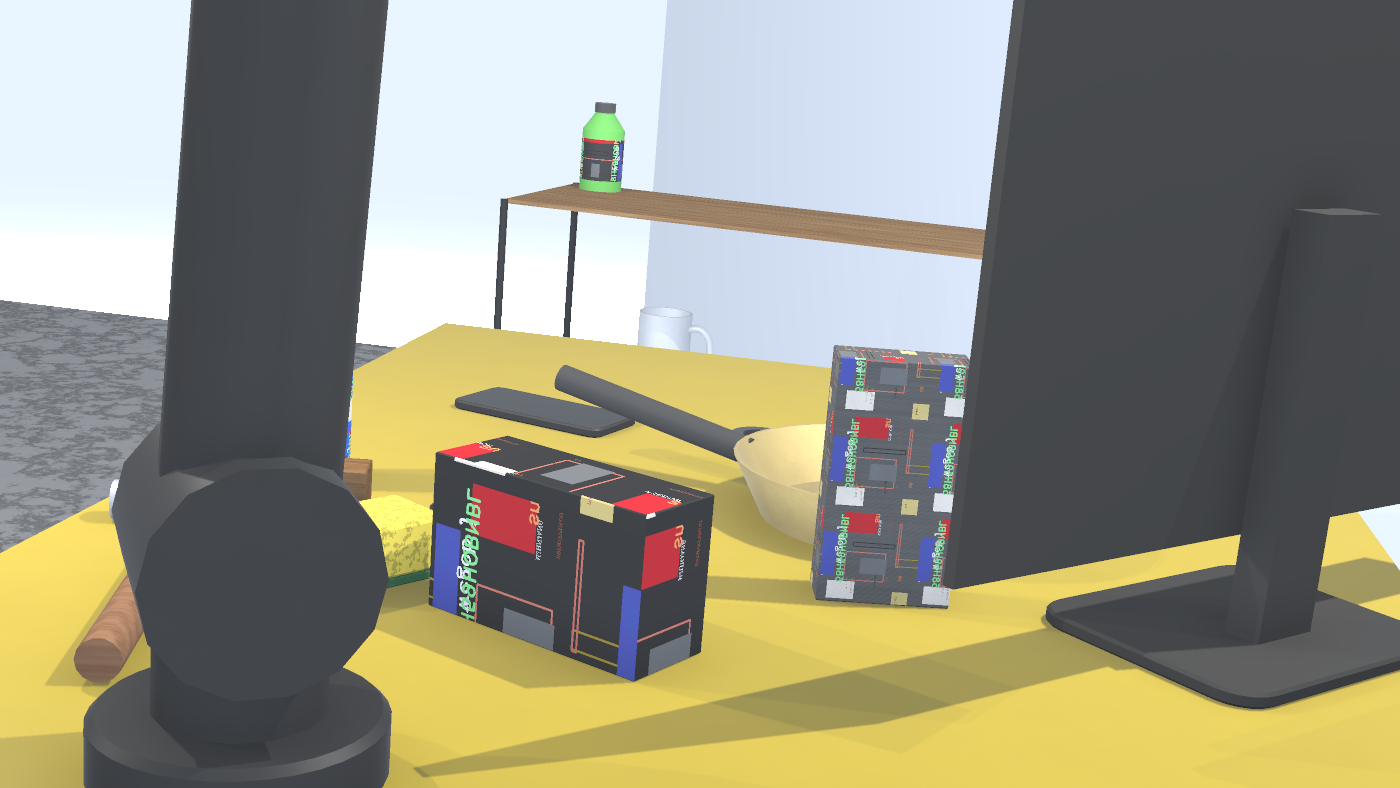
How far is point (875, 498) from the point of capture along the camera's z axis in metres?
1.081

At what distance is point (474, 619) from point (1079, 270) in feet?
1.335

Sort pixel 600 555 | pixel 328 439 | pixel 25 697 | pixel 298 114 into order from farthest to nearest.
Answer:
pixel 600 555
pixel 25 697
pixel 328 439
pixel 298 114

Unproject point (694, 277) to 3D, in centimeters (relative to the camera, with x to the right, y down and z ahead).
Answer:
(-2.0, -41.9, 605.9)

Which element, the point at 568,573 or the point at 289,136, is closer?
the point at 289,136

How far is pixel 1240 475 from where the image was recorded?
104.5cm

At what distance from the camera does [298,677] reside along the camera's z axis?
2.403ft

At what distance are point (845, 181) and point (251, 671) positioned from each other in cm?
458.8

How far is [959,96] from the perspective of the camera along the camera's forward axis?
4694 mm

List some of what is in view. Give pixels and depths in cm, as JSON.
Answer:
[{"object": "phone", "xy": [544, 412], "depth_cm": 149.0}]

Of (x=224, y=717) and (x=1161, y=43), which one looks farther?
(x=1161, y=43)

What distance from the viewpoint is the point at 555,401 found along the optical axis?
1534 mm

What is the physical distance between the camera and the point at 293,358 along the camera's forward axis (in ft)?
2.350

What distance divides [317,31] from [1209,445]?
0.598m

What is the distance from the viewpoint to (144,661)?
912mm

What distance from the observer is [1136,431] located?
974mm

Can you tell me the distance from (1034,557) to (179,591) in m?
0.472

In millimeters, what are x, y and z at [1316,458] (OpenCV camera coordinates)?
(382, 40, 1043)
